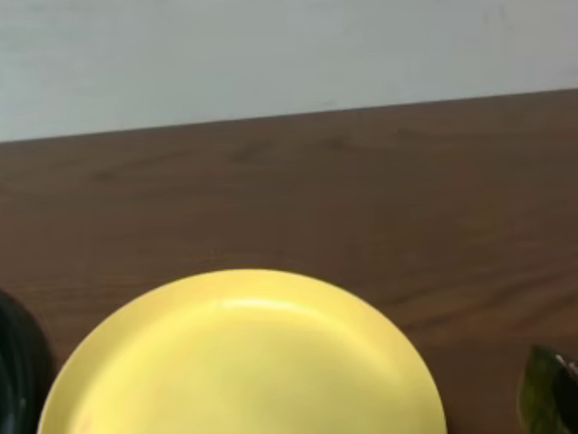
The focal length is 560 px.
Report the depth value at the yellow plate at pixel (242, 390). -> 29.8 cm or so.
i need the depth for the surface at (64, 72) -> Looks like 55.8 cm.
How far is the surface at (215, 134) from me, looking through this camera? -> Estimated at 58.8 cm.
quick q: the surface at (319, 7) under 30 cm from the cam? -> No.
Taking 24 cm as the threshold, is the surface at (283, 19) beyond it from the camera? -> Yes.
